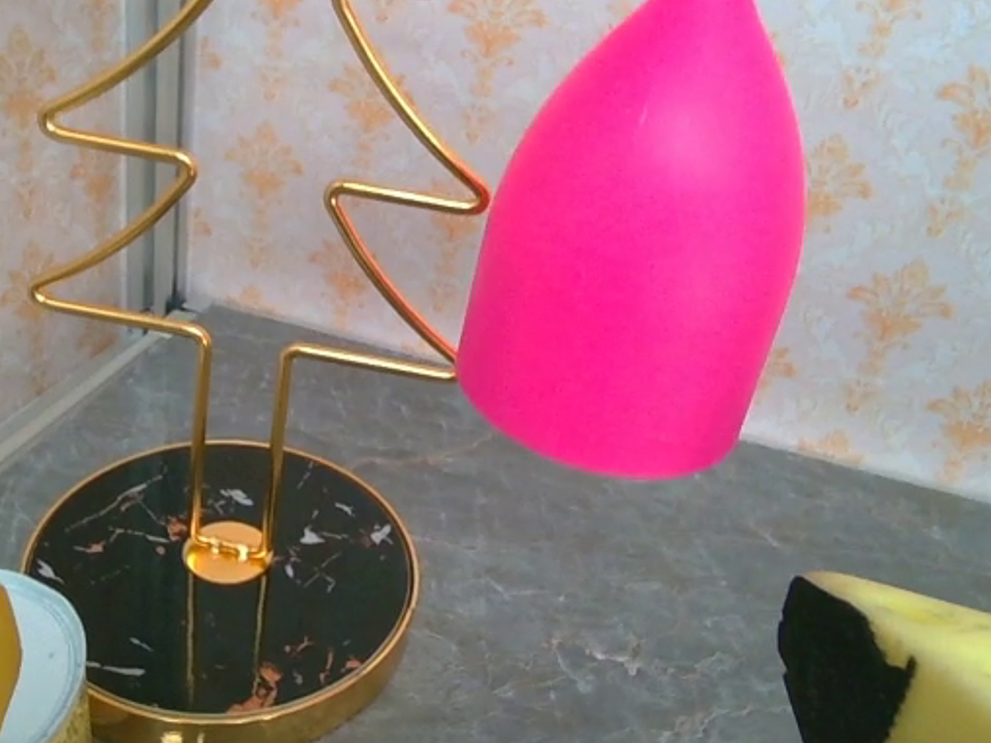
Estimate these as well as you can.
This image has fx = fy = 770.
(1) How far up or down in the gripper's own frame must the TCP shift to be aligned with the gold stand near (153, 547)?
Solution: 14 cm down
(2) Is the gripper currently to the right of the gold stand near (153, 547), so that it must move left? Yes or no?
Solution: yes
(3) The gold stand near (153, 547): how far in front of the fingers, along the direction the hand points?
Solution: 17 cm
